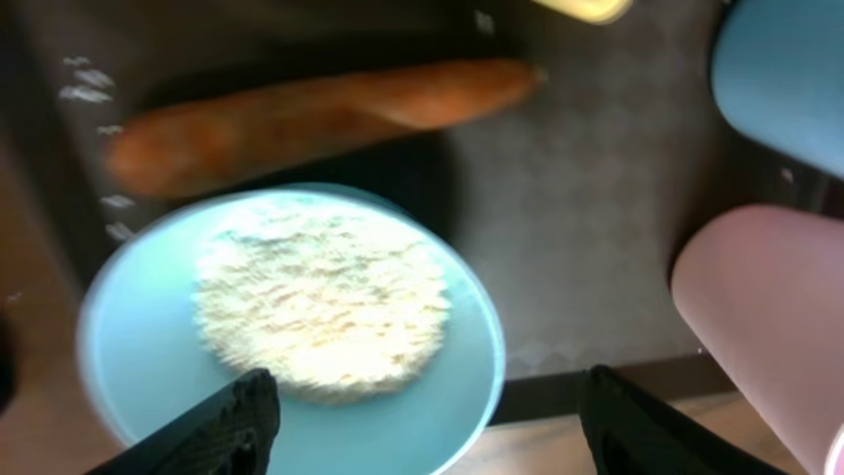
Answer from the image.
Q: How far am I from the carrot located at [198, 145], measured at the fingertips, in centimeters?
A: It's 8.8 cm.
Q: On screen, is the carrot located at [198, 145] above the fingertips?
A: Yes.
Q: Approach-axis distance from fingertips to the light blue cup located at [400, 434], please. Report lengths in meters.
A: 0.046 m more.
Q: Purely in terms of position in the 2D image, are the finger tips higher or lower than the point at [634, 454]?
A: In the 2D image, the finger tips appear higher than the point at [634, 454].
